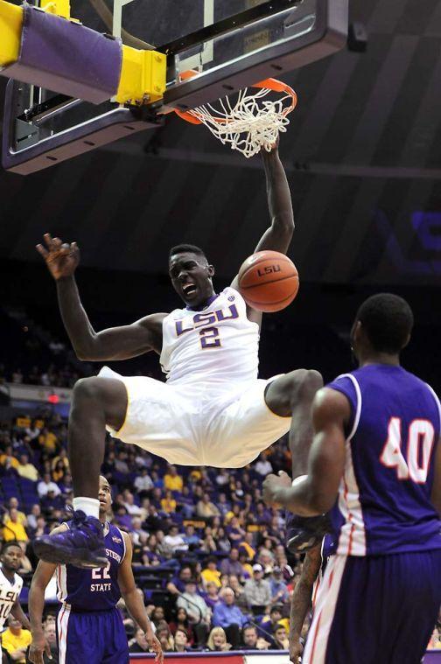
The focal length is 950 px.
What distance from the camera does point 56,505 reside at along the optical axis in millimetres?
15492

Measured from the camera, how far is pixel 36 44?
5180 mm

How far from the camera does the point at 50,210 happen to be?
20781 mm

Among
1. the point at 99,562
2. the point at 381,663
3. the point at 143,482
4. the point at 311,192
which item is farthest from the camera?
the point at 311,192

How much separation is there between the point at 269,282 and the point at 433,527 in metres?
1.99

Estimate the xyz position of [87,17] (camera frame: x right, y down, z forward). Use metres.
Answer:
(-0.84, -1.97, 5.98)

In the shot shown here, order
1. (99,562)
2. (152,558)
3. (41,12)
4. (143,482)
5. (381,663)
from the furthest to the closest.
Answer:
1. (143,482)
2. (152,558)
3. (41,12)
4. (99,562)
5. (381,663)

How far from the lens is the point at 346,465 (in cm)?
366

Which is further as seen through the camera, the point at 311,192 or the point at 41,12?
the point at 311,192

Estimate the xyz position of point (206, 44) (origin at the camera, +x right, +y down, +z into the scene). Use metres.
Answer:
(-0.08, -1.62, 5.36)

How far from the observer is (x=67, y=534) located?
4383mm

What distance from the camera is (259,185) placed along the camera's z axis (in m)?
21.0

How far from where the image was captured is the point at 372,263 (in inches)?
909

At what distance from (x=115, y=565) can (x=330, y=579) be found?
400 cm

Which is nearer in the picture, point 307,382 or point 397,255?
point 307,382

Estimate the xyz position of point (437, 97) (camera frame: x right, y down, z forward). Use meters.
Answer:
(4.38, -4.74, 19.31)

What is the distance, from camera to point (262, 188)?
2103 cm

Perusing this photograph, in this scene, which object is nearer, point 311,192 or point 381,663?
point 381,663

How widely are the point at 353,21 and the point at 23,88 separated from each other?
12471 millimetres

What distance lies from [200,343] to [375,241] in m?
17.8

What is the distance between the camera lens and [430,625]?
12.1 ft

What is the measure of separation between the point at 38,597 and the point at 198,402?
9.76 ft

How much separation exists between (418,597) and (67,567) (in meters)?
4.20
